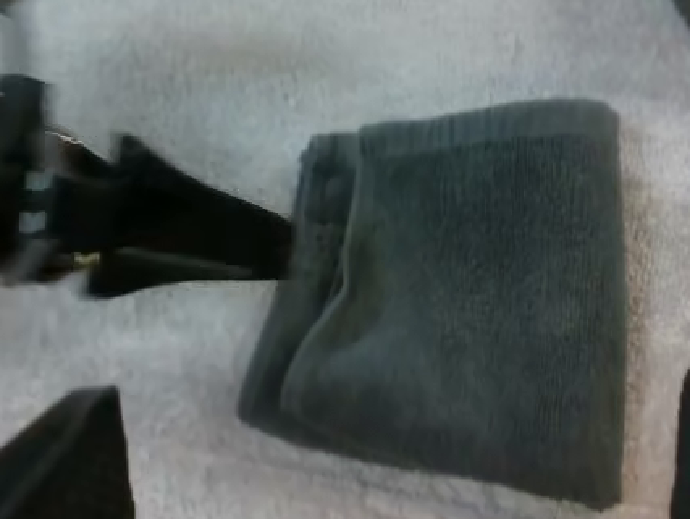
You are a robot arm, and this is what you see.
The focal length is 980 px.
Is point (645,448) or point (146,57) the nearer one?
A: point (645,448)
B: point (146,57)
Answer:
A
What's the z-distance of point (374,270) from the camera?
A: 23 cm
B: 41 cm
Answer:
B
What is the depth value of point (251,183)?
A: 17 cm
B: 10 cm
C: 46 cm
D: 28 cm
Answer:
C
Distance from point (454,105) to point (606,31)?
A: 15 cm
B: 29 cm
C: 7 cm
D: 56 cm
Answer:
C
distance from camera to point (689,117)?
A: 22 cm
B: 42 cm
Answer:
B
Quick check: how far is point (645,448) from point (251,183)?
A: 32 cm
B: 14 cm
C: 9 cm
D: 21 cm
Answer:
D
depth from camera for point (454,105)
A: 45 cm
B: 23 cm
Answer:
A
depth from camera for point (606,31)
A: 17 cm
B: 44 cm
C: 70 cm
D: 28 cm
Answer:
B
